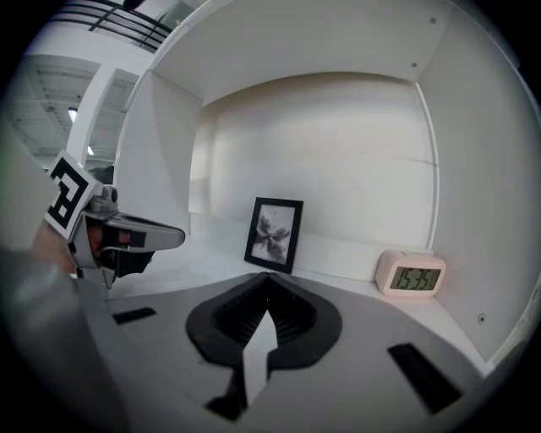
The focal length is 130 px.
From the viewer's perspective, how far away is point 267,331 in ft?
0.381

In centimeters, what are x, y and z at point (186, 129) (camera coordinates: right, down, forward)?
(-27.7, -27.5, 33.2)

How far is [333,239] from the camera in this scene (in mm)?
243

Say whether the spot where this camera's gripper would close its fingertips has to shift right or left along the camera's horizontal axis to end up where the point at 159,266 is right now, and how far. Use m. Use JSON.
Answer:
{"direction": "left", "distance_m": 0.219}

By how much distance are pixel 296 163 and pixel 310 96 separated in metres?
0.209

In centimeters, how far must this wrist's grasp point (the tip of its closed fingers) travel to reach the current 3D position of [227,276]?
14.6

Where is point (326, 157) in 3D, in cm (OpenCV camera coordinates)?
(13.4, -13.2, 27.7)

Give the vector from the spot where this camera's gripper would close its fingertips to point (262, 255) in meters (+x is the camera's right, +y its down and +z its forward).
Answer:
(-0.011, 0.041, 0.164)

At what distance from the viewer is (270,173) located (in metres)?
0.346

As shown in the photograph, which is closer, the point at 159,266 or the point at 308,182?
the point at 159,266

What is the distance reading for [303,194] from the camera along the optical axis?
308 millimetres

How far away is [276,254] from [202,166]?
47.5 cm

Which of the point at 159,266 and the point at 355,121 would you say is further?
the point at 355,121

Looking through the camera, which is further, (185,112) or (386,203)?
(185,112)

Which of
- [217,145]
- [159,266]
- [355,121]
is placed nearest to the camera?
[159,266]

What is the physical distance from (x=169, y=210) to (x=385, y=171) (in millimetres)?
576

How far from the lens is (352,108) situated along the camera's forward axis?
0.233 m

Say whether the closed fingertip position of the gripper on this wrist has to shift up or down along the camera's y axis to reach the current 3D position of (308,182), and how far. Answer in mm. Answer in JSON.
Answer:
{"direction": "up", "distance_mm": 128}

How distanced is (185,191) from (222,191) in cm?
12.6

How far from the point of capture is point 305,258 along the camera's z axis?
0.859 feet

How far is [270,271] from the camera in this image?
0.827 feet

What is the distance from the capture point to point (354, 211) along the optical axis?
255mm

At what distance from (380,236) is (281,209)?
0.764 ft

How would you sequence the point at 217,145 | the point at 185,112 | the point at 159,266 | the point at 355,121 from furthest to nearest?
the point at 217,145, the point at 185,112, the point at 355,121, the point at 159,266

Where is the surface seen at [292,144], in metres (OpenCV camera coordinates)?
(0.059, -0.183, 0.313)

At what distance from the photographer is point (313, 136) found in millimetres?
287

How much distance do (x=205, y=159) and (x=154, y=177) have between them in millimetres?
242
